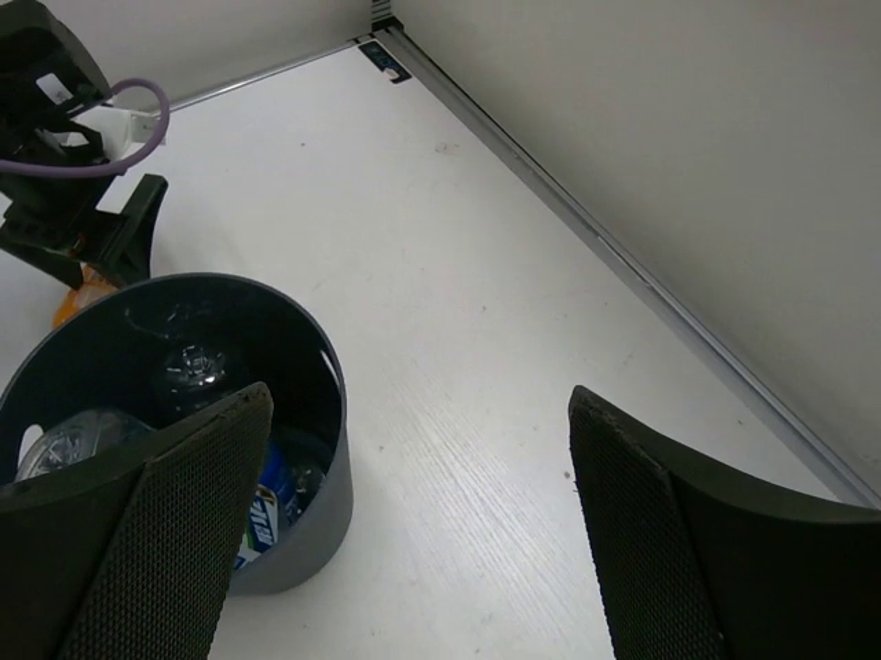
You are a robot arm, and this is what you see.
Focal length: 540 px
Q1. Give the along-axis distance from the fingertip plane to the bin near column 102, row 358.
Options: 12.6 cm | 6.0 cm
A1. 12.6 cm

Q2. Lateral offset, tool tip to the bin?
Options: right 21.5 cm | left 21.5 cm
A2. left 21.5 cm

